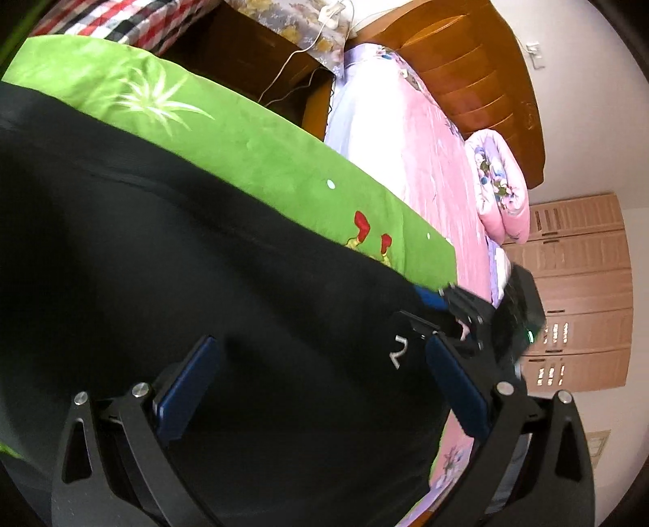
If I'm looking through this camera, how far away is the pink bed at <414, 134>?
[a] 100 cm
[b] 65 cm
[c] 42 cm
[b]
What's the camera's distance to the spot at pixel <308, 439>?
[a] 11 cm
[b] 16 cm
[b]
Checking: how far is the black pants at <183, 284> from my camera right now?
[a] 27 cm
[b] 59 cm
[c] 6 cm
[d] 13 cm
[d]
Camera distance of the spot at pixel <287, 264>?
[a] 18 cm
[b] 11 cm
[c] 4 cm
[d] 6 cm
[a]
